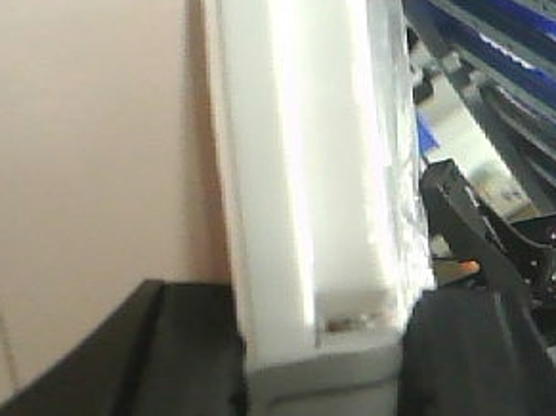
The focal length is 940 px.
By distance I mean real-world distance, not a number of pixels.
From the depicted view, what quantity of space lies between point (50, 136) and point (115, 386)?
44 millimetres

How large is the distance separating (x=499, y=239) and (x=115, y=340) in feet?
1.484

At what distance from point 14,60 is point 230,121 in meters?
0.032

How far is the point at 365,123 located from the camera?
0.102m

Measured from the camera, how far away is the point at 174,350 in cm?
9.5

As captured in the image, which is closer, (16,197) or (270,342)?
(270,342)

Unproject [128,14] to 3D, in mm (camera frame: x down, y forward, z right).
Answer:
(-24, 116, -18)

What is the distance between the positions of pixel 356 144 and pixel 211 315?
2.4 cm

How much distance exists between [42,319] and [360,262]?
44 millimetres

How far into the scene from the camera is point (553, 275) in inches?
20.61

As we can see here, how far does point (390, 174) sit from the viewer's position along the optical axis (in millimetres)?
113

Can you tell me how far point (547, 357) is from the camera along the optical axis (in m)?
0.098

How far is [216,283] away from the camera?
4.27 inches

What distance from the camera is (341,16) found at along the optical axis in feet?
0.338

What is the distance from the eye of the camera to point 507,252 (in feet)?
1.704

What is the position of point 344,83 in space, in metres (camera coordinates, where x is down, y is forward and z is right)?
(-0.014, 0.101, 0.007)

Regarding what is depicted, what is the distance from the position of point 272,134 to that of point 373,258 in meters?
0.017

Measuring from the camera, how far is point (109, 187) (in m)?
0.118

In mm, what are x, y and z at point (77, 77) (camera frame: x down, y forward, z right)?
(-16, 116, -25)

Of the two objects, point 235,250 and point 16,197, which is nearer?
point 235,250
